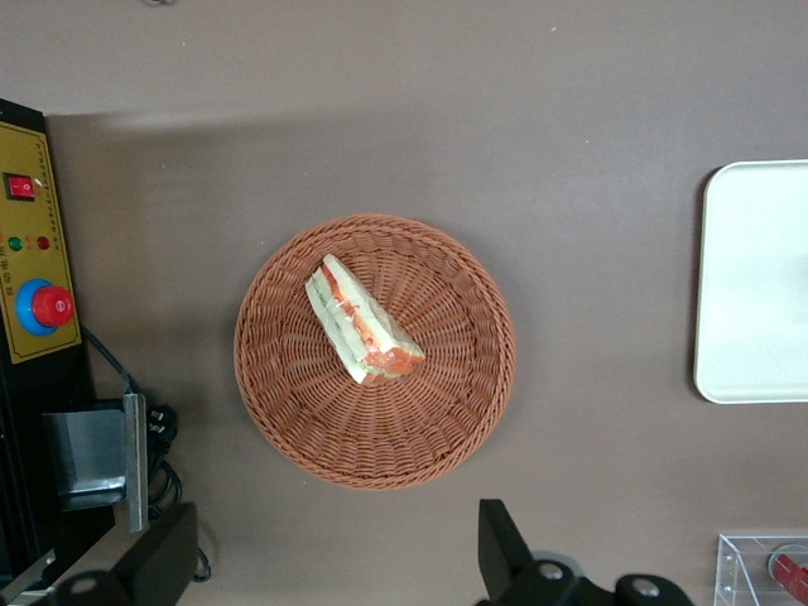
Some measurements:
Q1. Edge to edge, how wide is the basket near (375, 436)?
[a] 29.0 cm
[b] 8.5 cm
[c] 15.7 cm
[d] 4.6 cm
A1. a

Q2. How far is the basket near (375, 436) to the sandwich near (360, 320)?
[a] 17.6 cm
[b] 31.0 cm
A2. a

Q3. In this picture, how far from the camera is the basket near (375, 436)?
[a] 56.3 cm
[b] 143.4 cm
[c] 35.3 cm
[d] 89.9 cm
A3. a

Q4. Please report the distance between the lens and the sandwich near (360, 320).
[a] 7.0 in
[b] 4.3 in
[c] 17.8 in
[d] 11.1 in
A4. c

